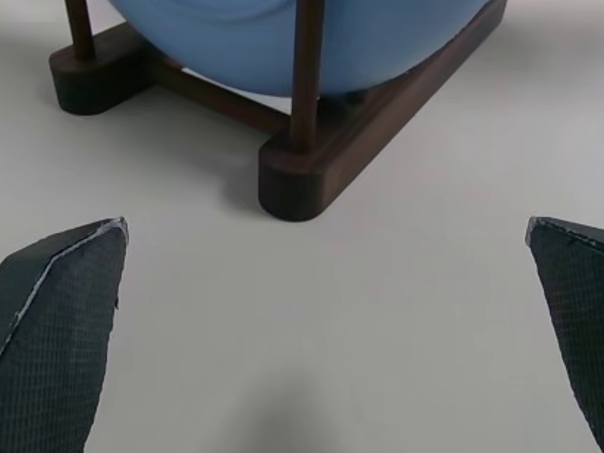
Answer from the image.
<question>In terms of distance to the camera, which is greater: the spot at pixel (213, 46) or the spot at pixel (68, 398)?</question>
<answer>spot at pixel (213, 46)</answer>
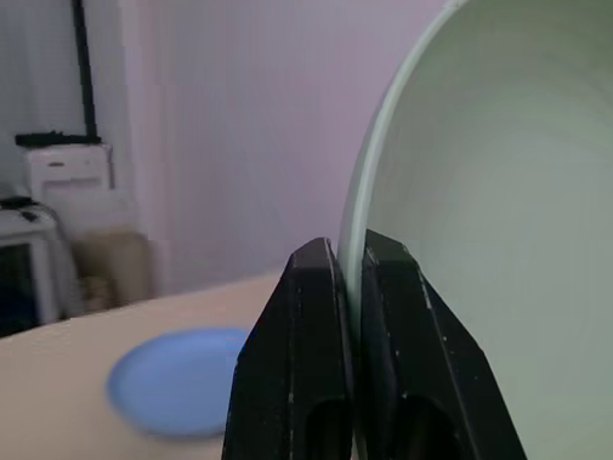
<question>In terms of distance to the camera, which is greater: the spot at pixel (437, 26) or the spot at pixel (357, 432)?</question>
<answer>spot at pixel (437, 26)</answer>
